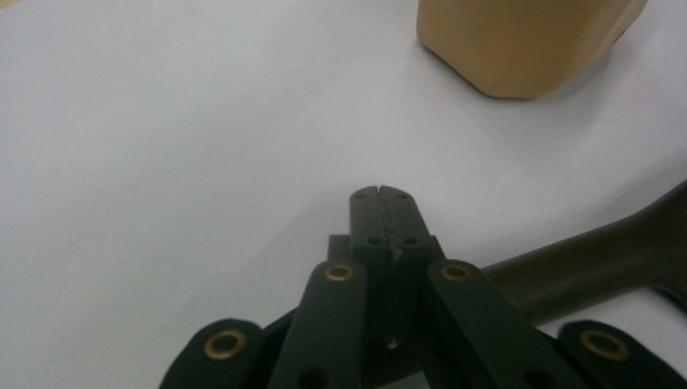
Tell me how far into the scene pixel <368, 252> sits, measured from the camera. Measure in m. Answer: That's 0.075 metres.
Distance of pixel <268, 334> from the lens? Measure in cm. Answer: 6.2 centimetres from the camera.
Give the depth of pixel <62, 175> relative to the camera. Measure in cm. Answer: About 12.6 centimetres from the camera.
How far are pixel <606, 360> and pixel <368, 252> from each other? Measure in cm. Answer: I'd say 4.3 centimetres.
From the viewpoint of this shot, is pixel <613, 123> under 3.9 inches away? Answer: Nope
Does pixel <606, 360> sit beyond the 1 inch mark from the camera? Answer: Yep
